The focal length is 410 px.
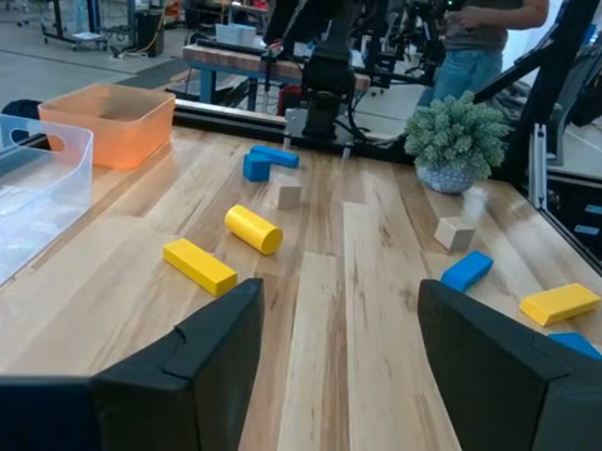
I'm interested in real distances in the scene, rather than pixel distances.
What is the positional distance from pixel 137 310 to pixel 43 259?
11.0 centimetres

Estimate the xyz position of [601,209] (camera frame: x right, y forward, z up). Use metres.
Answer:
(0.570, 0.750, 0.030)

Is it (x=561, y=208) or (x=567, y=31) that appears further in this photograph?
(x=561, y=208)

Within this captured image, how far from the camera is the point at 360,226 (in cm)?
50.6

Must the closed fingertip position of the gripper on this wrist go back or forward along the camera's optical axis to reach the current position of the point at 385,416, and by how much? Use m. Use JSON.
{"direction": "forward", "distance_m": 0.160}

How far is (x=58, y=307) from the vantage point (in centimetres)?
31.4

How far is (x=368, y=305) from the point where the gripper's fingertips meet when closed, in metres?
0.272

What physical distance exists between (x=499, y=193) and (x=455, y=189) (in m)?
0.105

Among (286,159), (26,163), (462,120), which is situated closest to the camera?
(26,163)

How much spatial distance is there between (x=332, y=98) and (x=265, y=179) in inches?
9.06

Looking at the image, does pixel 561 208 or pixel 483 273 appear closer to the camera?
pixel 483 273

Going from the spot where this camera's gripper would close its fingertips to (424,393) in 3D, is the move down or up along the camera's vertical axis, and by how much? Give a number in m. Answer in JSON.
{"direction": "down", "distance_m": 0.102}

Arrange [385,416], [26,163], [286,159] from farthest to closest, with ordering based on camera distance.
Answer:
1. [286,159]
2. [26,163]
3. [385,416]

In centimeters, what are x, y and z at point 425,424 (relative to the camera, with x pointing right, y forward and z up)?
(8.4, 26.8, -13.3)

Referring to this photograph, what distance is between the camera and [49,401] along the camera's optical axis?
0.115 ft

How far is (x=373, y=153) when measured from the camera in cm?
73.7

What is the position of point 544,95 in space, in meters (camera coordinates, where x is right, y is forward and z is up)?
(0.418, 0.682, 0.222)

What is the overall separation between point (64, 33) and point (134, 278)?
596.4 centimetres

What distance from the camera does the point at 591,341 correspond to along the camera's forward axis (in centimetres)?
36.9

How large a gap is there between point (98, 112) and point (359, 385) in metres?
0.589

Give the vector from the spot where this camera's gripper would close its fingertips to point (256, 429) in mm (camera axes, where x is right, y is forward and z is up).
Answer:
(-40, 140, -106)

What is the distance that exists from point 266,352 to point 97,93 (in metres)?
0.550

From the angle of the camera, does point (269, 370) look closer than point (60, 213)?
Yes

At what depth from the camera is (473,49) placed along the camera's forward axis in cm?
160.3

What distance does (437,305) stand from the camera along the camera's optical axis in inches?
3.61

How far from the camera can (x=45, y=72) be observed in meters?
4.233

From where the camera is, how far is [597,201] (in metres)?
0.742
